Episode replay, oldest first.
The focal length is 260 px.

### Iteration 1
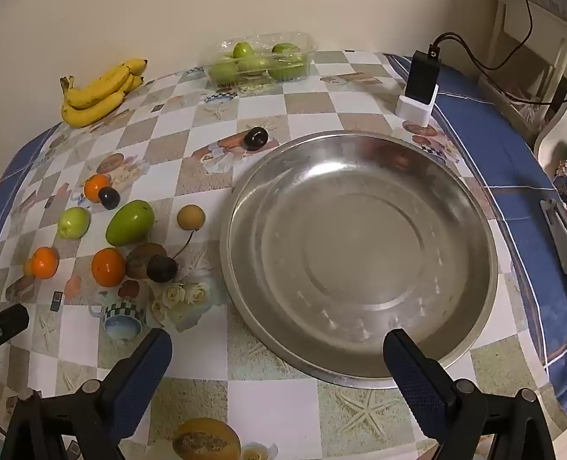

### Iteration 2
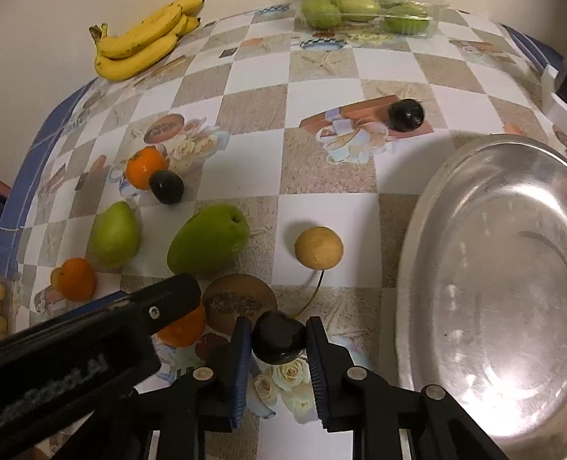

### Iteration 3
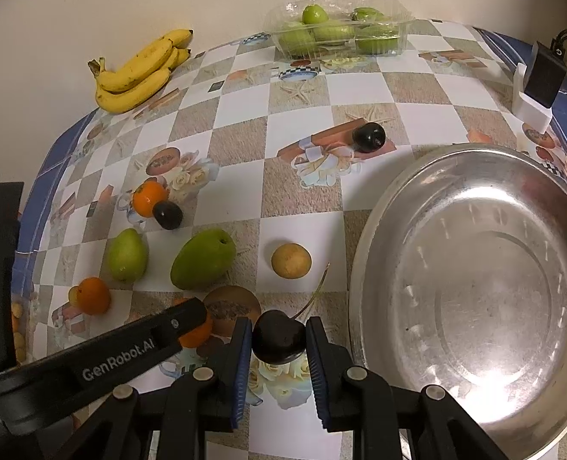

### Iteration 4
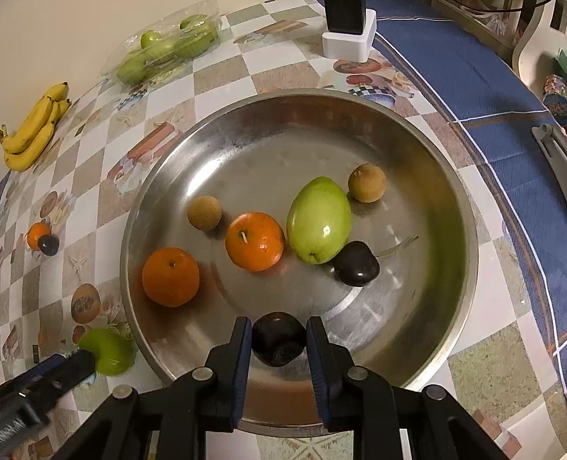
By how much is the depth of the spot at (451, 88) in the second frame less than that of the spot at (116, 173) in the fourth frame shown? 5.8 cm
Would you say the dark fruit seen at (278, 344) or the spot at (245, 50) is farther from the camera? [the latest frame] the spot at (245, 50)
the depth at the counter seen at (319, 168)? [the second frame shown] approximately 18.1 cm
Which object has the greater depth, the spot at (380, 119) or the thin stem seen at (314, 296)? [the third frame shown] the spot at (380, 119)
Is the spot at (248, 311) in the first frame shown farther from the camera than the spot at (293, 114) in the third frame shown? no
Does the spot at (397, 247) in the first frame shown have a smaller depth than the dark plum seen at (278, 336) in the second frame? no
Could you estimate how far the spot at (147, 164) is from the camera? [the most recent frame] approximately 23.6 cm
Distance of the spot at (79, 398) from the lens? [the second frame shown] approximately 3.7 cm
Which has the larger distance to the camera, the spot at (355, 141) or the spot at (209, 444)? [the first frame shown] the spot at (355, 141)
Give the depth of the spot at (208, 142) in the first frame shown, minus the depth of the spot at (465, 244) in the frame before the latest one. 15.2 cm
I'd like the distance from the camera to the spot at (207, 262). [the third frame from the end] approximately 14.9 cm
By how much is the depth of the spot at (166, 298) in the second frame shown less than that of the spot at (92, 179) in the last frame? 15.5 cm
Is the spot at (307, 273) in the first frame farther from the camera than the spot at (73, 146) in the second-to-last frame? no
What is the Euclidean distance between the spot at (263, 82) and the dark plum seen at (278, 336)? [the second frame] approximately 22.8 cm
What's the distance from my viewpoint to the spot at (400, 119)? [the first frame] approximately 32.0 cm
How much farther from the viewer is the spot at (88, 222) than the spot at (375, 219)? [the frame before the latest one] approximately 13.8 cm
